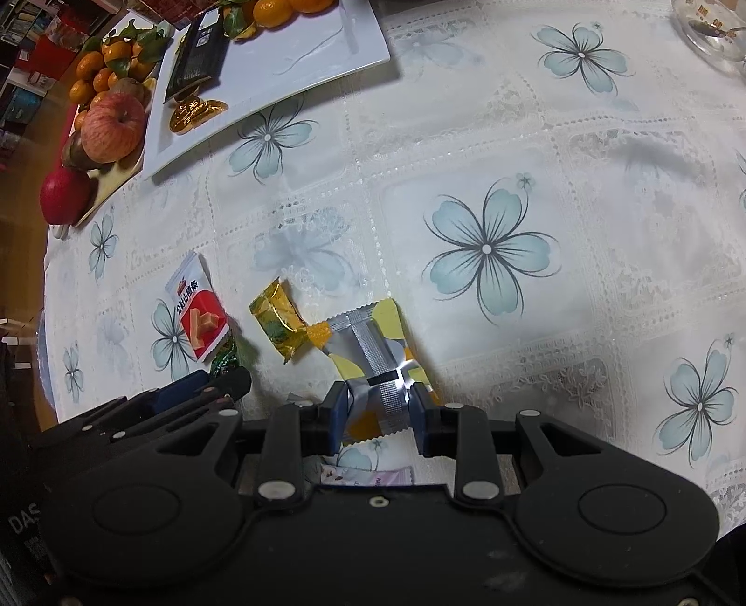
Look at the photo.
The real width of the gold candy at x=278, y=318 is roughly 1 inch.
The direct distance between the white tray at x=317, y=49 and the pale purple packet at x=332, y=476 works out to 13 inches.
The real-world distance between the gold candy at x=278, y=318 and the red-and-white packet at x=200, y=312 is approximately 3 inches.
